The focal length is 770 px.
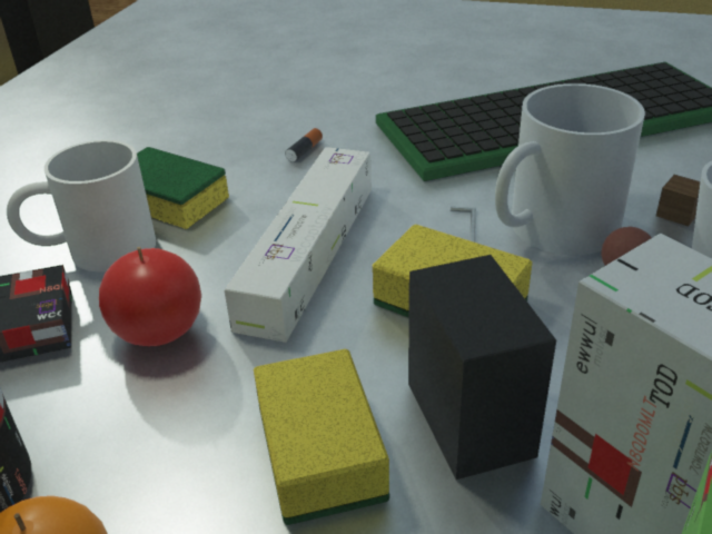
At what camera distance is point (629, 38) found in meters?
0.997

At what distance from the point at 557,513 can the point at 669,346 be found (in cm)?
15.1

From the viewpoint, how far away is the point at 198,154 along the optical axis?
783mm

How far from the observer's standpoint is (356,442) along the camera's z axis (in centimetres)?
42.7

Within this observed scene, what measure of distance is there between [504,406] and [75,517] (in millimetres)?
226

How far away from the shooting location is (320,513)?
42.8 centimetres

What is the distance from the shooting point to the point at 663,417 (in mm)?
330

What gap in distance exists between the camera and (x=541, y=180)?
59.7 cm

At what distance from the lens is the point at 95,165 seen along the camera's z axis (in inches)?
25.27

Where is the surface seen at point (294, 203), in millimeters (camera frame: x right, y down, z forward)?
(-50, -52, 624)

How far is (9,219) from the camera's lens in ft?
1.976

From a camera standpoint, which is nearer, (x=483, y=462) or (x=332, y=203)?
(x=483, y=462)

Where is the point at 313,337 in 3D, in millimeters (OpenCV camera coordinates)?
(-31, 50, 553)

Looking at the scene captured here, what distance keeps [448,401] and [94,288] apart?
0.318 metres

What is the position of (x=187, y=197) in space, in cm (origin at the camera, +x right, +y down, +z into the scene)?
(-14.3, -5.9, 65.8)

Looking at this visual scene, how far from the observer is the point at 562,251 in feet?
2.040

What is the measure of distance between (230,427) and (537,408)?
7.46 inches

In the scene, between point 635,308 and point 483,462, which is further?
point 483,462

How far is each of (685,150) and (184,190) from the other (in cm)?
47.9

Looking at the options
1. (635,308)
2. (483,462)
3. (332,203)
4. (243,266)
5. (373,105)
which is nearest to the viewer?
(635,308)

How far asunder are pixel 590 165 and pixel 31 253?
1.498ft

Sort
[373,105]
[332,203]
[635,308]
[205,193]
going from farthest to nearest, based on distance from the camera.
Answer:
[373,105] → [205,193] → [332,203] → [635,308]
